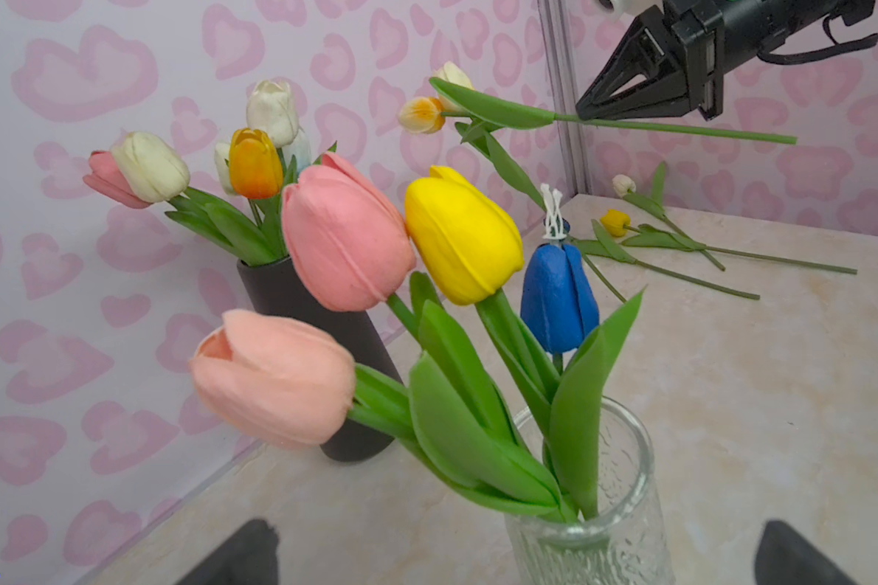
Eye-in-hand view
Would carrying the blue tulip at (551, 270) to the black vase move it farther from the camera or closer to the camera?
1: farther
2: closer
1
Which way should the gripper move sideways to line up with the black vase, left or right?
1: right
2: left
2
The blue tulip at (551, 270) is the target. Which way does the orange tulip at (256, 171) have to move in the image to reach it, right or left?
1: right
2: left
1
If the fingertips moved straight toward the green leaf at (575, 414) and could travel 0.04 m, would they fall short of it?
1: Yes
2: No
1
